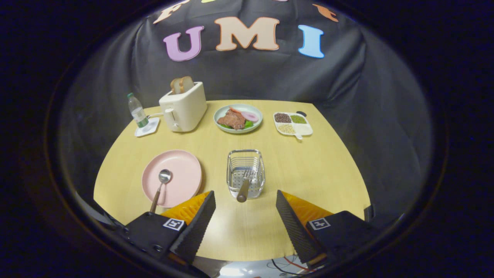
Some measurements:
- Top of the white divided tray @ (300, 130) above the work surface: 22 millimetres
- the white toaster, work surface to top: 178 millimetres
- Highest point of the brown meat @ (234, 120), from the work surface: 51 millimetres
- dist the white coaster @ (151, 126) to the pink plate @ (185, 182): 429 millimetres
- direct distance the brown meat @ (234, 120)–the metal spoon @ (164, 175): 331 millimetres
